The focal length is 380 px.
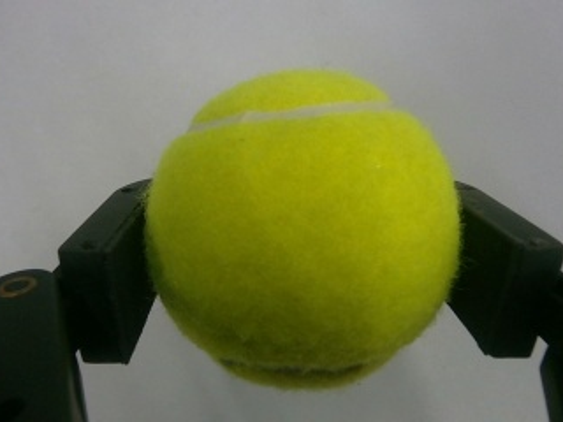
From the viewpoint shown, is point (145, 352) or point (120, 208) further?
point (145, 352)

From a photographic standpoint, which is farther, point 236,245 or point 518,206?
point 518,206

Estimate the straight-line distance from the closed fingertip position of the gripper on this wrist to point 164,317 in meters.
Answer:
0.089

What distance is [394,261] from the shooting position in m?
0.067

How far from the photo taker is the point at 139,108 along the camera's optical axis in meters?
0.178

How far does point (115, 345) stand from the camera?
0.074m

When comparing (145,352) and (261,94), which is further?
(145,352)

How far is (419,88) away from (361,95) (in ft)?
0.352

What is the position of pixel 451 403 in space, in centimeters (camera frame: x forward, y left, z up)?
(16.0, -7.0, -7.9)

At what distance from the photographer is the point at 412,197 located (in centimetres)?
7.1

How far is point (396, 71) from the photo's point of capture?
0.174 m

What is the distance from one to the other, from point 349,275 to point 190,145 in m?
0.039

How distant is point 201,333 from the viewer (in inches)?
2.93

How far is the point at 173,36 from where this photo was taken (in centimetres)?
18.1

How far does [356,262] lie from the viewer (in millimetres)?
66

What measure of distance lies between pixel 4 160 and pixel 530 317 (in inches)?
8.51

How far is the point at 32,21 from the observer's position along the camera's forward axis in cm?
18.6

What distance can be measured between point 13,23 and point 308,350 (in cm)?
22.0

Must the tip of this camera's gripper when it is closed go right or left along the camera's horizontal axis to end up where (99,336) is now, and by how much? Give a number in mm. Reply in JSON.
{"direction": "left", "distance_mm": 40}

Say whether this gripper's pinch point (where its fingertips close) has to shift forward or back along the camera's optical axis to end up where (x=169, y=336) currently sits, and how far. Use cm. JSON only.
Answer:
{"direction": "forward", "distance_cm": 5.5}

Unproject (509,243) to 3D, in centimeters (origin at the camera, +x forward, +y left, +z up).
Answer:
(7.5, -4.4, -0.6)

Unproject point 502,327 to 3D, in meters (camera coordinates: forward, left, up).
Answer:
(0.079, -0.045, -0.024)

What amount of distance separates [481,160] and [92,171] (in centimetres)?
17.6

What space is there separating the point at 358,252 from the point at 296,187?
1.5 cm

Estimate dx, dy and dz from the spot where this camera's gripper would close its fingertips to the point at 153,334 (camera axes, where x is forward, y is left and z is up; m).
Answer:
(0.055, 0.061, -0.049)
